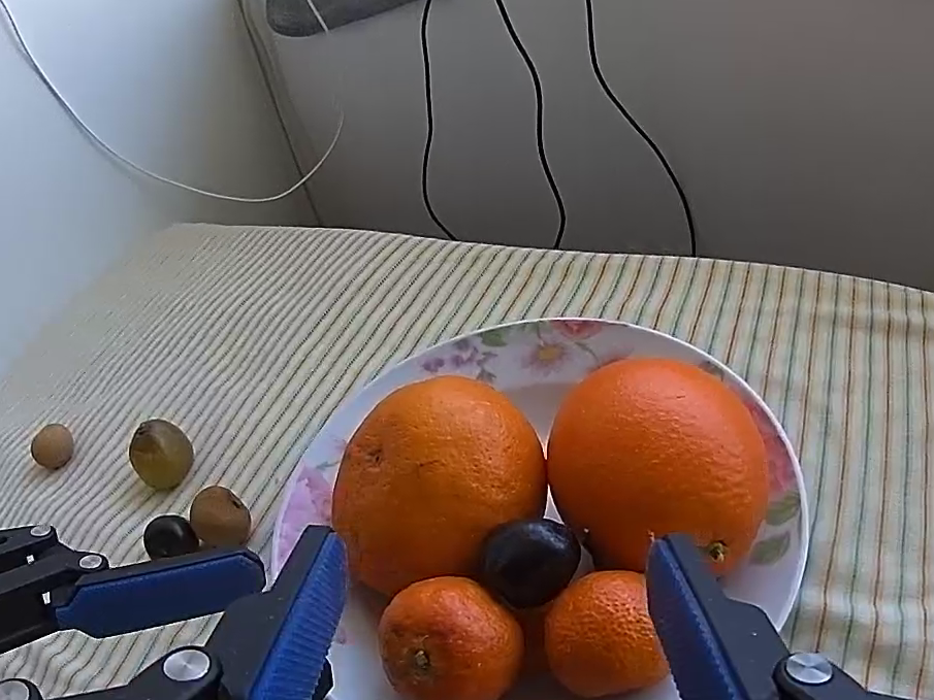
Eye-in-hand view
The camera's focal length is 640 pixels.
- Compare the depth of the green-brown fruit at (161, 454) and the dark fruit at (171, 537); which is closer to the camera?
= dark fruit
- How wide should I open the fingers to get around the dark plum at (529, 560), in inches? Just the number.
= 1.1
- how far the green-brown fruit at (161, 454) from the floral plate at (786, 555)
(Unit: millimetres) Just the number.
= 269
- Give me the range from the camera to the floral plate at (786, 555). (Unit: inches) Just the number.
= 6.7
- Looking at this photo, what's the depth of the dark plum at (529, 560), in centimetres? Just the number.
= 16.2
